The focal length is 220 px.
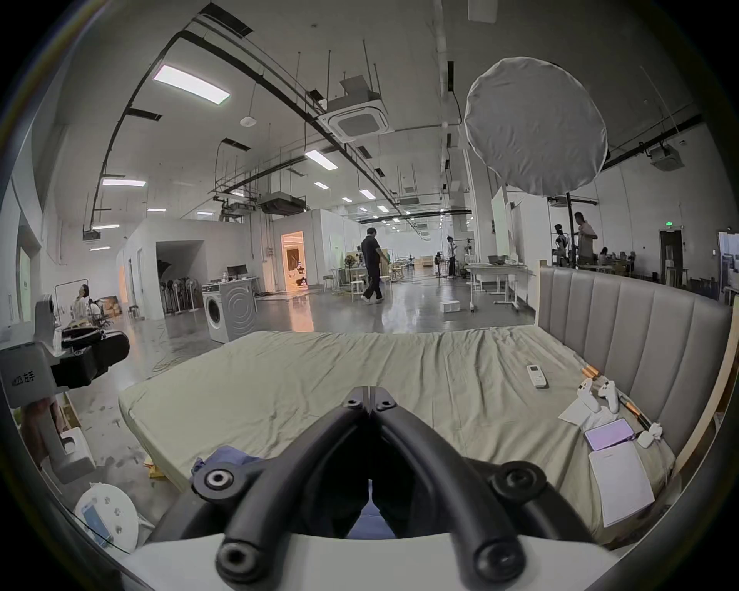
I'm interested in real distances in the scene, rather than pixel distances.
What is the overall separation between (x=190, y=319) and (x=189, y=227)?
310.4 cm

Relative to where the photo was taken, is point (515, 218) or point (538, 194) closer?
point (538, 194)

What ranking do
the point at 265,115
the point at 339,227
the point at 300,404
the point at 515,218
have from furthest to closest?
the point at 339,227
the point at 265,115
the point at 515,218
the point at 300,404

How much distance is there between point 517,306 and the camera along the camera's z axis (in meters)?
3.02

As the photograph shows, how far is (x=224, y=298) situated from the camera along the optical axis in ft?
7.98

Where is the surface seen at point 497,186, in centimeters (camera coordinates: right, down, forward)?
(354.9, -302.0, 490.4)

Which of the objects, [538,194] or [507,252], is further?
[507,252]

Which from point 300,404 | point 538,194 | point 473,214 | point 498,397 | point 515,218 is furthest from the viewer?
point 473,214

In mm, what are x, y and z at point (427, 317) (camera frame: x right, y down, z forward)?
(881, 334, 3256)

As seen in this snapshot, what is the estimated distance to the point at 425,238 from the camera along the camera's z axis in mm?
7278

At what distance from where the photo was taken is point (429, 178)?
23.518ft

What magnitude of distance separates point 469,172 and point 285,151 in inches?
217.28

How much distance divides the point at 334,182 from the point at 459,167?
449.4 centimetres

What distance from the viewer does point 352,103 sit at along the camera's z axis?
2.44m

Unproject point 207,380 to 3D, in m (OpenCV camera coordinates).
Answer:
(-0.727, 0.381, 0.756)

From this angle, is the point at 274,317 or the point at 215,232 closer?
the point at 274,317

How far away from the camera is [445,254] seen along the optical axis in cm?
711.5

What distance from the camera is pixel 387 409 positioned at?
0.282ft

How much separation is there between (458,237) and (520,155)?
653.5cm

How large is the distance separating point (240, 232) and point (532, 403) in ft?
28.30

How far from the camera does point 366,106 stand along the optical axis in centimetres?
243.1

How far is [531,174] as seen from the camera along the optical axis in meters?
0.92

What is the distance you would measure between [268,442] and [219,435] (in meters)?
0.17
